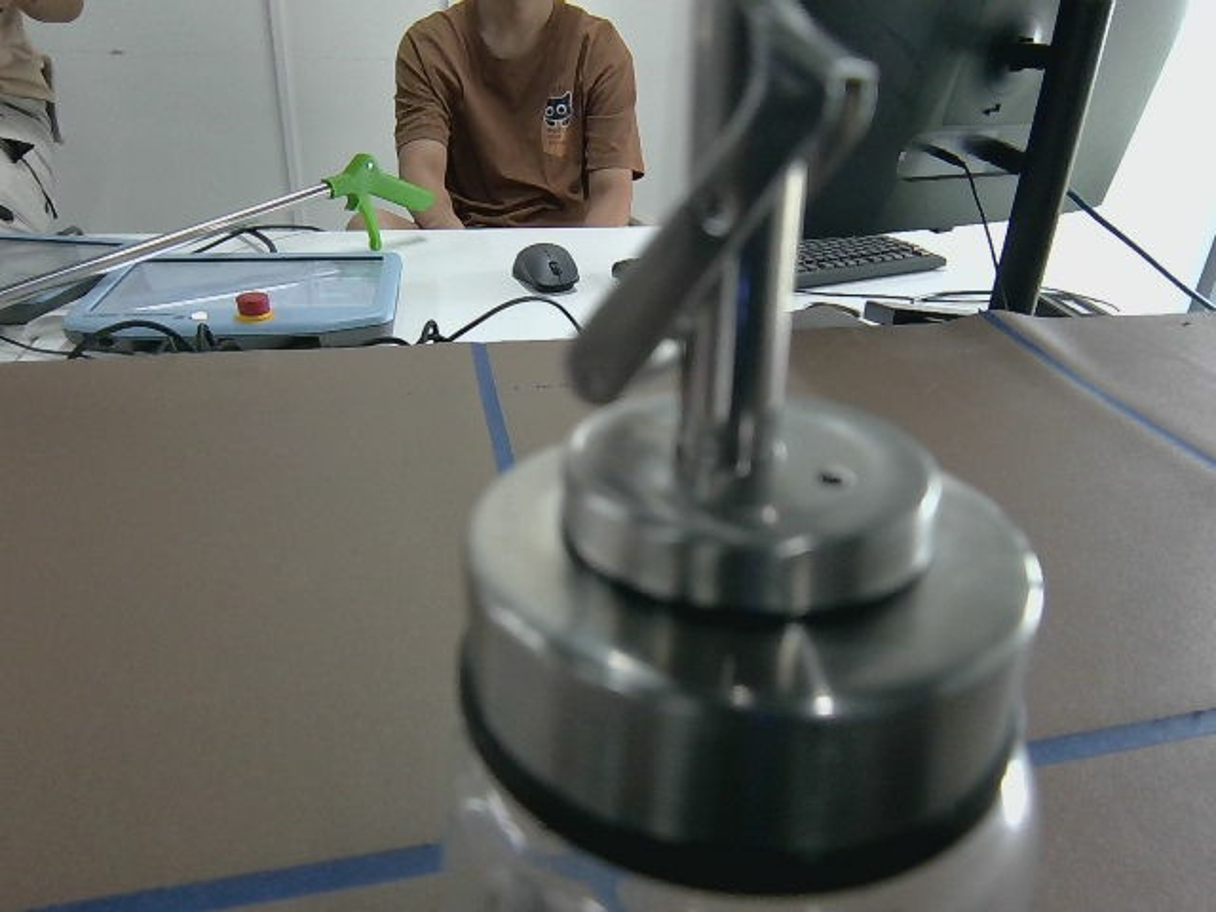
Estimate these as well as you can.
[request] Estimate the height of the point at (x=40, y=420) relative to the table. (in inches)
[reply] Measured up from the table, the point at (x=40, y=420) is at 0.0 inches.
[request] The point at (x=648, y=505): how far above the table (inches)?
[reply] Relative to the table, the height of the point at (x=648, y=505) is 5.9 inches.
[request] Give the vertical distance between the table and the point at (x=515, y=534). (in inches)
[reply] Measured up from the table, the point at (x=515, y=534) is at 5.2 inches.
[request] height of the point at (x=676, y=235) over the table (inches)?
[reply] Relative to the table, the height of the point at (x=676, y=235) is 7.5 inches.
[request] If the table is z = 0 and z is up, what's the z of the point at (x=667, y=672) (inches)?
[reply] Measured up from the table, the point at (x=667, y=672) is at 5.2 inches.
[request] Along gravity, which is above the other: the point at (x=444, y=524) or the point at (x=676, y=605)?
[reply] The one that's higher is the point at (x=676, y=605).
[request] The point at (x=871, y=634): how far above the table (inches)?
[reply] Relative to the table, the height of the point at (x=871, y=634) is 5.3 inches.
